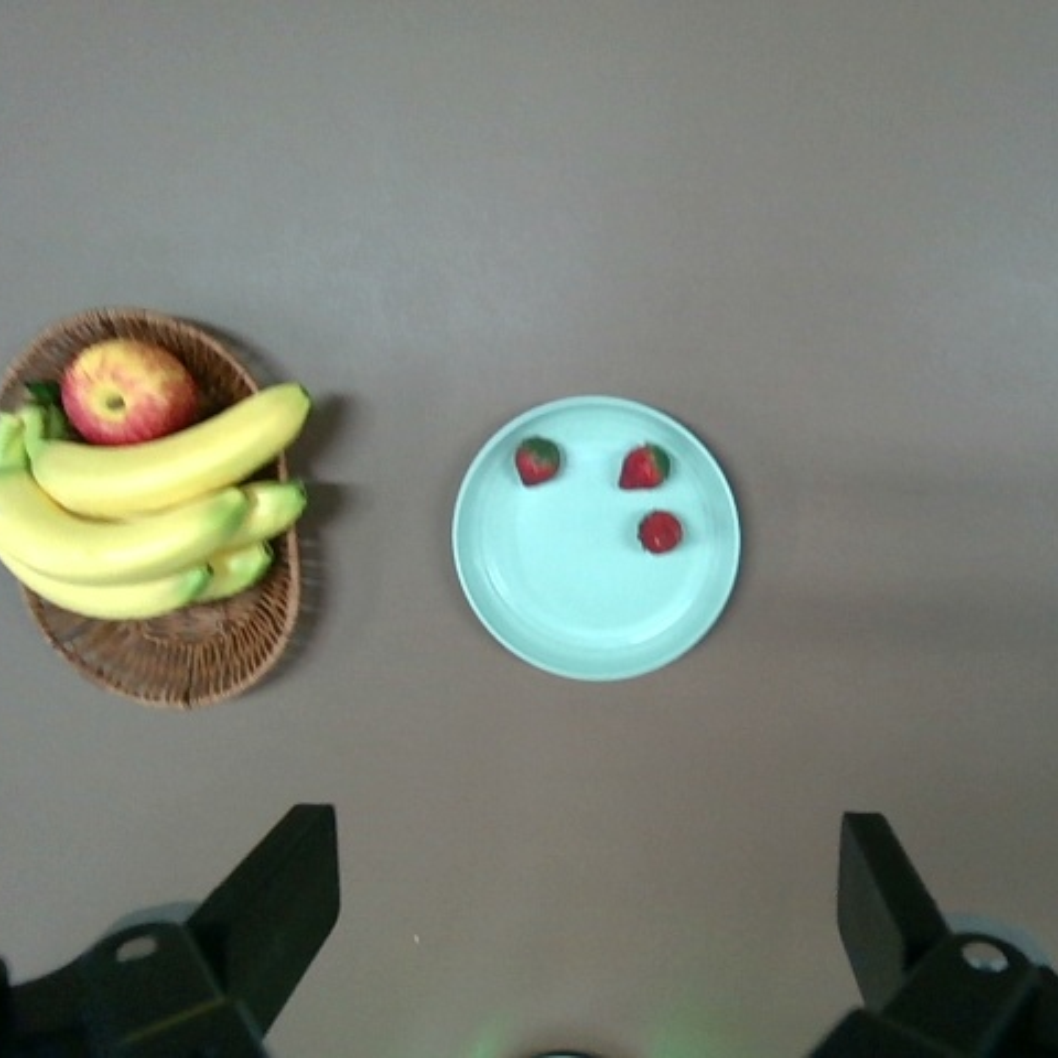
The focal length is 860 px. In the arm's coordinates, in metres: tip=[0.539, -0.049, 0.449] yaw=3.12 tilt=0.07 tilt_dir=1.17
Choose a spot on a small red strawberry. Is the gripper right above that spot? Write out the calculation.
Small red strawberry: pixel (644, 463)
Where the gripper would land: (645, 531)
Offset right in the image ≈ 0.001 m
Offset up in the image ≈ 0.046 m
Image right, in the arm's axes = (cos(yaw), sin(yaw)) = (cos(3.12), sin(3.12)) = (-1.000, 0.022)
Image up, in the arm's axes = (-sin(yaw), cos(yaw)) = (-0.022, -1.000)
Move = offset right × image right + offset up × image up = 0.001 × (-1.000, 0.022) + 0.046 × (-0.022, -1.000) = (-0.002, -0.046) m
Target = tip + move = (0.539, -0.049) + (-0.002, -0.046) = (0.537, -0.095) m
Length of the move = √((-0.002)² + (-0.046)²) = 0.046 m
Lined up (within 0.02 m)? 0.046 ≥ 0.02, so no
